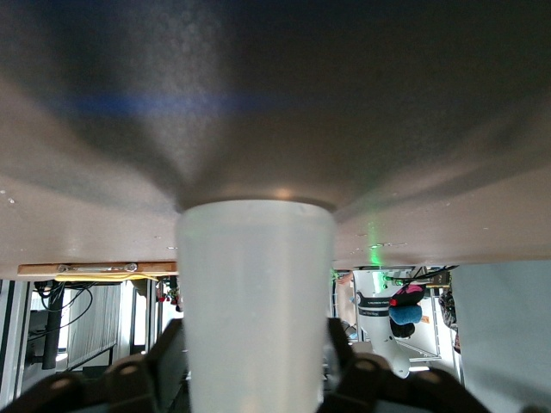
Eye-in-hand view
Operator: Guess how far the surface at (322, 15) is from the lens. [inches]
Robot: 1.6
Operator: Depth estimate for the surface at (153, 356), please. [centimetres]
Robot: 12.2
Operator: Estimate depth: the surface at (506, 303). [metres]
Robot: 1.606
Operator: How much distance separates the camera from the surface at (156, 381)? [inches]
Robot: 4.7
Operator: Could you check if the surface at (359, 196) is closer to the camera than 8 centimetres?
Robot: No
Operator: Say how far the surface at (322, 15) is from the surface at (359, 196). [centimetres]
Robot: 8.8
